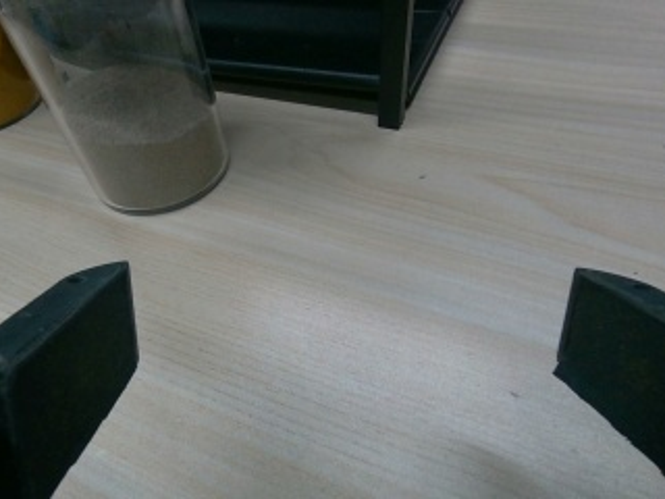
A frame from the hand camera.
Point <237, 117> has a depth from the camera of 0.277 meters.
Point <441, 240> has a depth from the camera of 0.203 meters.
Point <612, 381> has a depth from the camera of 0.086 meters.
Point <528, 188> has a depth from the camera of 0.225 meters.
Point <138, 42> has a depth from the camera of 0.170 meters.
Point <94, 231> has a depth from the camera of 0.213 meters.
